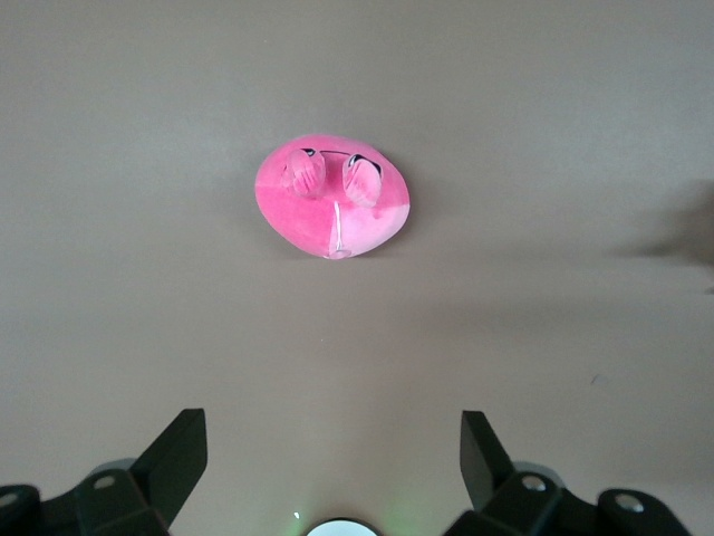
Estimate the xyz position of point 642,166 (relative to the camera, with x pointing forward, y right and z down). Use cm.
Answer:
(58.6, 38.5, -14.5)

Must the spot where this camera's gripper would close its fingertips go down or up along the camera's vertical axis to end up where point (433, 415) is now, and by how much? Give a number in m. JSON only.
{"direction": "down", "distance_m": 0.157}

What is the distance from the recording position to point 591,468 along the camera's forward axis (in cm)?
66.8

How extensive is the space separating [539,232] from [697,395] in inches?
13.76

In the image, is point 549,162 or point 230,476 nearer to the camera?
point 549,162

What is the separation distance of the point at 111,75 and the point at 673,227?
31.84 inches

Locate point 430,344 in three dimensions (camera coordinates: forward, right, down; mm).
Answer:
(643, 103, 106)

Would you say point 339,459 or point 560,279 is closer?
point 560,279

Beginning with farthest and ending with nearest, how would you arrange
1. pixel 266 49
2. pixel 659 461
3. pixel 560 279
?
pixel 659 461 > pixel 560 279 > pixel 266 49

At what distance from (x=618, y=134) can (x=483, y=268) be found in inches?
9.97

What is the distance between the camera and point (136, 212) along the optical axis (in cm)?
62.4

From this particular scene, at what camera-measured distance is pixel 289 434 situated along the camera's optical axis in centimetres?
67.8

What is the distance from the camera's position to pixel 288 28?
0.572m

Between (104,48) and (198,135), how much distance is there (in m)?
0.169

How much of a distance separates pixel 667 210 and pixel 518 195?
0.209 meters

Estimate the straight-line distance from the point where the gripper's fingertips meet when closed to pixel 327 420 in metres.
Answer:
0.535

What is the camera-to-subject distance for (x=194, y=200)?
618mm

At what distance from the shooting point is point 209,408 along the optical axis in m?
0.675

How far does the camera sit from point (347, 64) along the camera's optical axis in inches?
22.72

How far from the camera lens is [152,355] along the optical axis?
2.175 feet

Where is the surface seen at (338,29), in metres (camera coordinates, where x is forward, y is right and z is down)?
(0.570, -0.029, -0.322)

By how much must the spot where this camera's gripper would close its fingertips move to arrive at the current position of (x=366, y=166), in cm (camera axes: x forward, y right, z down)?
(26.7, 1.6, -16.8)

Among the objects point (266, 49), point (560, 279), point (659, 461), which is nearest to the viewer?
point (266, 49)

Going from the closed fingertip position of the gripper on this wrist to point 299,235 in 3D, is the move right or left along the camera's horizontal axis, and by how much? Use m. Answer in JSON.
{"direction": "left", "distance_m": 0.060}

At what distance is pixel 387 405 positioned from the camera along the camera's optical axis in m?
0.663

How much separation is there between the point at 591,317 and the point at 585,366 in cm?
7.6
